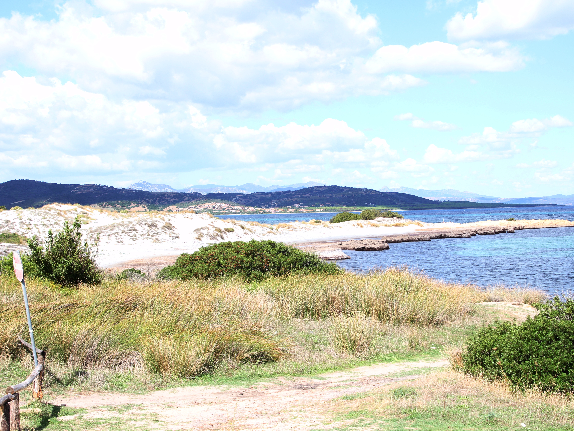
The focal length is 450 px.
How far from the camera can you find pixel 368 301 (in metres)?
11.3

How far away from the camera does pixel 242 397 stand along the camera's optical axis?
603cm

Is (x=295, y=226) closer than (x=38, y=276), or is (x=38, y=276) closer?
(x=38, y=276)

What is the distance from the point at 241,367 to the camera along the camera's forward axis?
7.61 metres

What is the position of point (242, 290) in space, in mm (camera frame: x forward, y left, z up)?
(10957, 1081, -1828)

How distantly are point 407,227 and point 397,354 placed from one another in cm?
5782

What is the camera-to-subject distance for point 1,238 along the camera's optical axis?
95.7 feet

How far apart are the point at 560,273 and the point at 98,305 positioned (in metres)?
23.2

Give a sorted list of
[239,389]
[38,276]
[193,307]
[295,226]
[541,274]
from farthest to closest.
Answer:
[295,226] > [541,274] > [38,276] > [193,307] > [239,389]

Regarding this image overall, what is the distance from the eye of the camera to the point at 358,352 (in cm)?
865

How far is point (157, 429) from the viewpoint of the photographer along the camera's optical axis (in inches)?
185

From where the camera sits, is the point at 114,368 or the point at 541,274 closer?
the point at 114,368

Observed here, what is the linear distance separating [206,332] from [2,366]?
3.09 meters

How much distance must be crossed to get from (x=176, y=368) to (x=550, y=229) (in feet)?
219

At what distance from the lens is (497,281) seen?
2183 cm

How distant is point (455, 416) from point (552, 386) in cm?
143

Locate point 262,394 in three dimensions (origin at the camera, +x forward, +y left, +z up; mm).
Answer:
(6170, 339, -2454)

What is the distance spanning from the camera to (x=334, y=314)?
10589mm

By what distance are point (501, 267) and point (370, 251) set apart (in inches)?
468

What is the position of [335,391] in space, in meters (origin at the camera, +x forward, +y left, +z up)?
(6.16, -0.66, -2.41)

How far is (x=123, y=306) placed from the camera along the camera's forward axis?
910 centimetres

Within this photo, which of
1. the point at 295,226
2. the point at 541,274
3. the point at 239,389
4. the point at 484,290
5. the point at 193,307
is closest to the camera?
the point at 239,389
